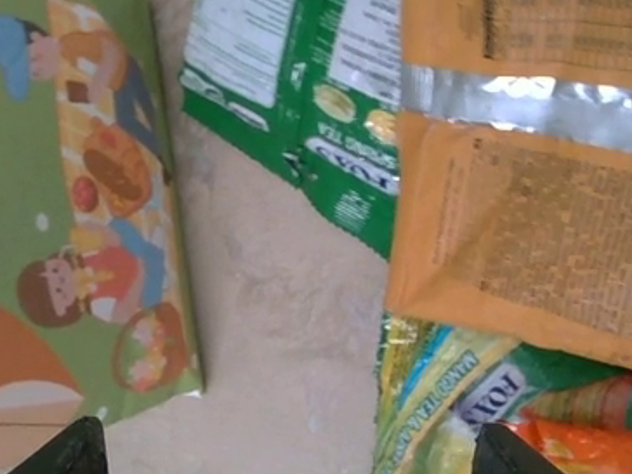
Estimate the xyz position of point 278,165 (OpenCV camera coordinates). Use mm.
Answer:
(-16, -31, 295)

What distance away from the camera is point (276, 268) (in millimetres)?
308

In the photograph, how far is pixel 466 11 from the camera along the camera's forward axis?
0.662 feet

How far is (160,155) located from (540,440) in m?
0.210

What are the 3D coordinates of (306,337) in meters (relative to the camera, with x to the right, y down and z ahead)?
(-0.004, 0.044, 0.302)

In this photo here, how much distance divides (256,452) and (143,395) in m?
0.062

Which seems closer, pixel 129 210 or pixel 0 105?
pixel 0 105

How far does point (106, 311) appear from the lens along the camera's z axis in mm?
285

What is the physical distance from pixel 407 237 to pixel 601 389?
77mm

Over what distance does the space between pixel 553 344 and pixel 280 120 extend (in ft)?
0.443

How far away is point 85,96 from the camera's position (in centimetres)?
28.4

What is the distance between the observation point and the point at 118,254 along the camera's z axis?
0.959ft

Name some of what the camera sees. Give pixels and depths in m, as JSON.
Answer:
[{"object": "orange packet", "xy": [620, 160], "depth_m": 0.185}]

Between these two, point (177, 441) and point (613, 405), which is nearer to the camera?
point (613, 405)

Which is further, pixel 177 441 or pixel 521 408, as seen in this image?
pixel 177 441

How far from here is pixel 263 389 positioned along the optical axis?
0.321 metres

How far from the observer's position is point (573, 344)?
0.205m

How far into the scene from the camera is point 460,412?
0.766ft
